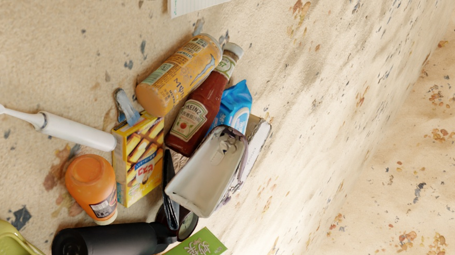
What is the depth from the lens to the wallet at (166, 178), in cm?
84.7
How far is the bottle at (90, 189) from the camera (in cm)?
68.3
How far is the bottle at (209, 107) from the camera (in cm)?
81.0
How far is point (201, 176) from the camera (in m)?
0.750
